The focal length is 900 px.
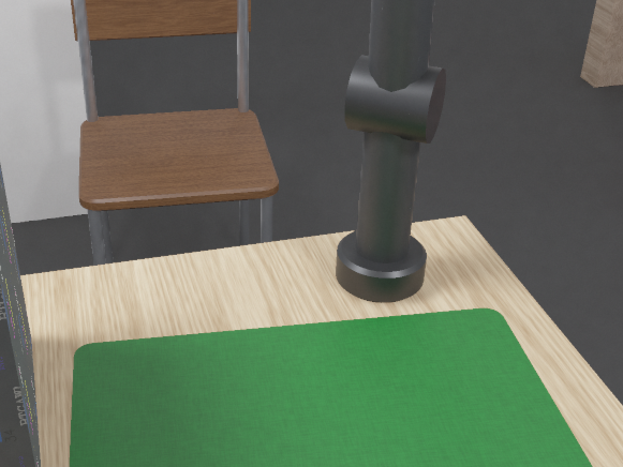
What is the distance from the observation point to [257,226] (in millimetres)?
2690

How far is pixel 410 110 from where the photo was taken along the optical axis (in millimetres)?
732

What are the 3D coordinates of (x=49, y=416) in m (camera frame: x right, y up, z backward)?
(-0.205, -0.143, -0.697)

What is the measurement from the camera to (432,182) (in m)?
2.946

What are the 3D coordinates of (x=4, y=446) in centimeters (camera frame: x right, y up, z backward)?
(-19.9, -13.8, -57.6)

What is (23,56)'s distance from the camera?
7.870 ft

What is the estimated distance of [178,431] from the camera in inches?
27.11

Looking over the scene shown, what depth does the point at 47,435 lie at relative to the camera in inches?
26.75

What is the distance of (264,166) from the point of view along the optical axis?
2050 mm

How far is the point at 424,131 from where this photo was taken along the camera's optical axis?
0.738m

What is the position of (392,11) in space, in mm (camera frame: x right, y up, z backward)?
(62, 170, -695)

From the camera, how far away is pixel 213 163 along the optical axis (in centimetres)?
205.6
